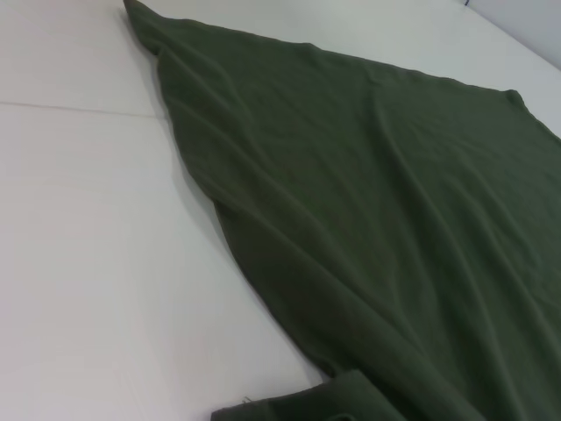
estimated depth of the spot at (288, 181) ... 36.4 centimeters.
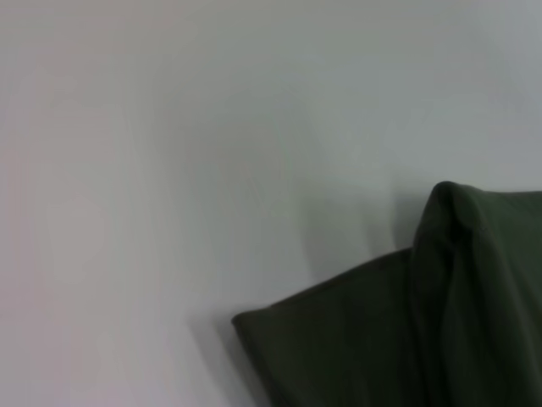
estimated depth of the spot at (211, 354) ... 20.5 centimeters.
